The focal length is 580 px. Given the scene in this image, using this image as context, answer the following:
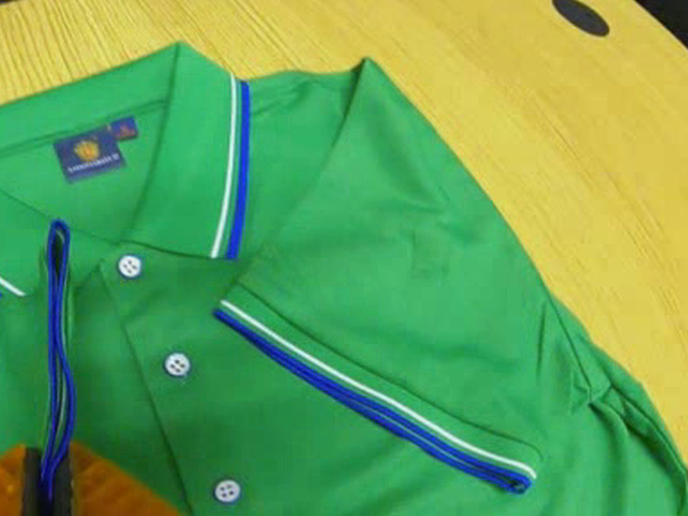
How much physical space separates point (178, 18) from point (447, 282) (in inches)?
8.36

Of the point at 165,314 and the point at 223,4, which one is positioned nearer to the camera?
the point at 165,314

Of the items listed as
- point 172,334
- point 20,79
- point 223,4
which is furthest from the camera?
point 223,4

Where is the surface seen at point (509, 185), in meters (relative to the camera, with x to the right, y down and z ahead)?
(0.086, -0.037, 0.279)

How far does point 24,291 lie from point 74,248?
1.08 inches

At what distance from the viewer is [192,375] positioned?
194 mm

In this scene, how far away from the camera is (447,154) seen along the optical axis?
0.885 ft

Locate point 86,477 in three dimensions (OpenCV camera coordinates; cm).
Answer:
(-5.5, 6.1, 11.8)

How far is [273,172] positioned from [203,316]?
0.258ft

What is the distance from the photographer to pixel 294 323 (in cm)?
21.1

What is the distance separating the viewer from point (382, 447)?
0.666 ft

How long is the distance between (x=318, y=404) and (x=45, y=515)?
0.115 metres

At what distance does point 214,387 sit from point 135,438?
34mm

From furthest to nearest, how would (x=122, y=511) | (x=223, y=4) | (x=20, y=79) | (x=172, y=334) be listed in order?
(x=223, y=4), (x=20, y=79), (x=172, y=334), (x=122, y=511)

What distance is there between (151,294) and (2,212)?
0.073 metres

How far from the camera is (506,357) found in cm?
23.0

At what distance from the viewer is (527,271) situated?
0.826 feet

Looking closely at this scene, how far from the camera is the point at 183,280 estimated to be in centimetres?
20.8

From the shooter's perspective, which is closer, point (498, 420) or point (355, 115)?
point (498, 420)

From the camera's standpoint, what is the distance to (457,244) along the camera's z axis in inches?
9.79

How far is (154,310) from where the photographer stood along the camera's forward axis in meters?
0.199

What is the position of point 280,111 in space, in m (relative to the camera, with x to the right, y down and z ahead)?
(-0.027, -0.076, 0.261)

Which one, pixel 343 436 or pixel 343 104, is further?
pixel 343 104
